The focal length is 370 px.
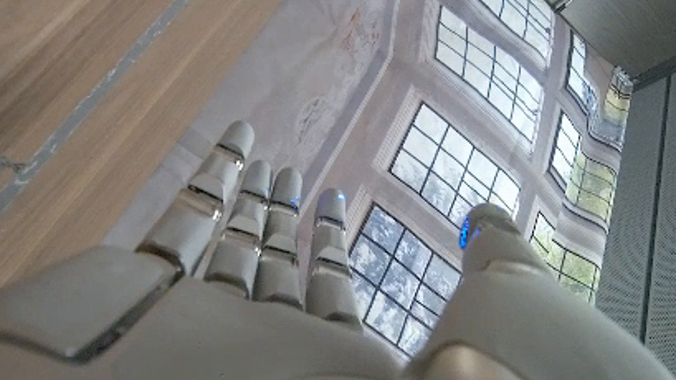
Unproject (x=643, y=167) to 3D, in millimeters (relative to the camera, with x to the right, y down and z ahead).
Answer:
(1354, -84, 1759)

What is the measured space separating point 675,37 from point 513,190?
1711 millimetres

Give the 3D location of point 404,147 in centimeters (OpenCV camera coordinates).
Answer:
(11.5, -6.8, 67.5)

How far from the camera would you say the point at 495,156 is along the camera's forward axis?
0.773 m

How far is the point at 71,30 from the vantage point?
0.191m

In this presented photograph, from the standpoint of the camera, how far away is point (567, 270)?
0.820 m

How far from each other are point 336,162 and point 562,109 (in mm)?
630

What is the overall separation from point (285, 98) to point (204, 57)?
0.638 ft

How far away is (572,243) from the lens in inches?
33.36

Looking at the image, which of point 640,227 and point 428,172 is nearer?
point 428,172

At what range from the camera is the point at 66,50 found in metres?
0.195

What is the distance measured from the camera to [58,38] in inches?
7.28

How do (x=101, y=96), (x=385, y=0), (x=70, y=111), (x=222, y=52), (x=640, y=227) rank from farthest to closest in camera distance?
(x=640, y=227) → (x=385, y=0) → (x=222, y=52) → (x=101, y=96) → (x=70, y=111)

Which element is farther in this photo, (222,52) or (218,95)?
(218,95)

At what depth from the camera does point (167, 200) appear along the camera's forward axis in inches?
19.45

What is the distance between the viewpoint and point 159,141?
1.461 feet

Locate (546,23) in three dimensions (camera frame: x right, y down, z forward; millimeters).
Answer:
(510, -376, 980)

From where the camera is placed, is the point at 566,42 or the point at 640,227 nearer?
the point at 566,42

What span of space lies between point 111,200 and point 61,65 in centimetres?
24.0

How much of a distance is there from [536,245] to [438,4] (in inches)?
20.24

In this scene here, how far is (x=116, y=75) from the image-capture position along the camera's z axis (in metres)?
0.259

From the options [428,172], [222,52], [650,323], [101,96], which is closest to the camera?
[101,96]
